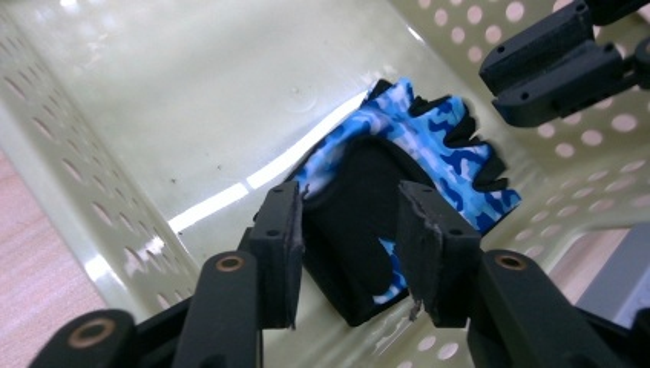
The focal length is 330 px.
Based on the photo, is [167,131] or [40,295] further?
[167,131]

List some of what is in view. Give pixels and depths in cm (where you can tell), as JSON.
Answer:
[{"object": "basket", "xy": [152, 98], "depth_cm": 16.9}, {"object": "glove", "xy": [407, 177]}]

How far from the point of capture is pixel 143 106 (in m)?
0.166

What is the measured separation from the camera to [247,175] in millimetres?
166

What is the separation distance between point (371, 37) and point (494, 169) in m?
0.109

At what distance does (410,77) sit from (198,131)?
5.04 inches

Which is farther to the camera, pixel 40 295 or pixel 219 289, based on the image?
pixel 40 295

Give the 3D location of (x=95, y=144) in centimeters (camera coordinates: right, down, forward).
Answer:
(-9.8, -1.7, 14.2)

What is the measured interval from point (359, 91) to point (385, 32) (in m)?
0.049

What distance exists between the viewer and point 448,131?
0.172m

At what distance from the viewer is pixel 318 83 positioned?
19.0cm

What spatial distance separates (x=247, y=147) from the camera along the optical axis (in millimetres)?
170

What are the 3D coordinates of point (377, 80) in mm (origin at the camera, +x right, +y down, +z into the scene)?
(33, -62, 199)

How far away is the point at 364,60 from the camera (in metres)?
0.201

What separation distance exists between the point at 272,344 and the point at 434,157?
0.380 feet

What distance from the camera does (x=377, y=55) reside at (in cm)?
20.4

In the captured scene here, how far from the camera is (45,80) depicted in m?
0.141

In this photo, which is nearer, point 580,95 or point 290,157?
point 580,95
